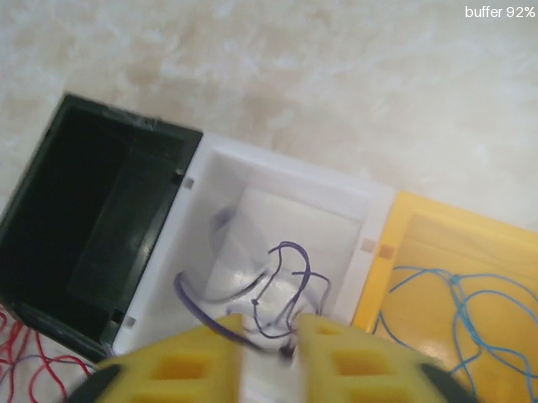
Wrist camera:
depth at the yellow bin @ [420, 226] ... 19 centimetres
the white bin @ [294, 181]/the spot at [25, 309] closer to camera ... the white bin @ [294, 181]
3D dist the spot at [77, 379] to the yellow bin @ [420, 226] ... 29 centimetres
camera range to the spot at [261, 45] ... 31 centimetres
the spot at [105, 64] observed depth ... 34 centimetres
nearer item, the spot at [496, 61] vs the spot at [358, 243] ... the spot at [358, 243]
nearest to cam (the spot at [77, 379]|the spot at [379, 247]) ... the spot at [379, 247]
